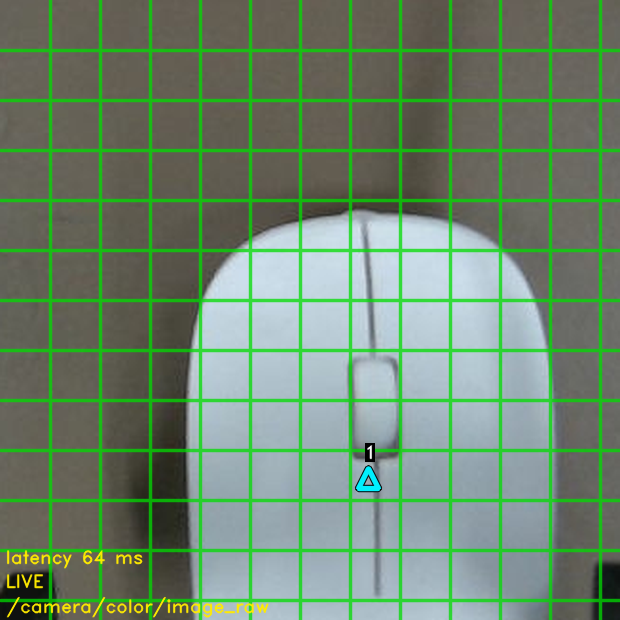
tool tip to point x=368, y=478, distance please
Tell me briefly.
Estimated at 3.6 cm.
